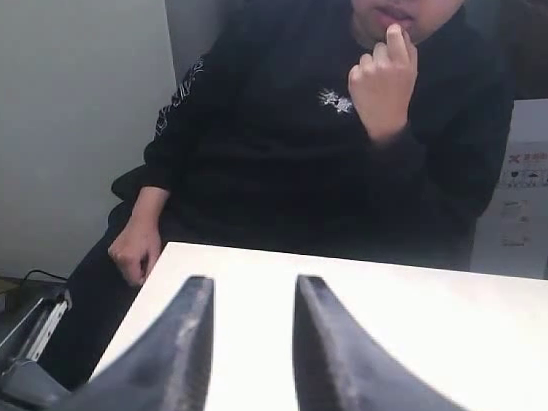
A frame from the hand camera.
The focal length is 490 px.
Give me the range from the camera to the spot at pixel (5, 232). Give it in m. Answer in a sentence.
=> The camera is 1.667m from the spot at pixel (5, 232).
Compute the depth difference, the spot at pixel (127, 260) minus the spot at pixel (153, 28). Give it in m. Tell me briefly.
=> Roughly -0.358m.
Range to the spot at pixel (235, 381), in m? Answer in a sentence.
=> It's 0.545m away.
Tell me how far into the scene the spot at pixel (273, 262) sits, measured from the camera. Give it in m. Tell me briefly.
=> About 0.728m.
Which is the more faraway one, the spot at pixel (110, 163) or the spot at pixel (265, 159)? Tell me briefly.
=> Farther: the spot at pixel (110, 163)
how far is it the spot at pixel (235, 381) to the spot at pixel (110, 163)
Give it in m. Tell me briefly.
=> Just about 1.082m.
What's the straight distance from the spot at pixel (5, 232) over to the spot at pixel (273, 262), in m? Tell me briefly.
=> Approximately 1.308m.
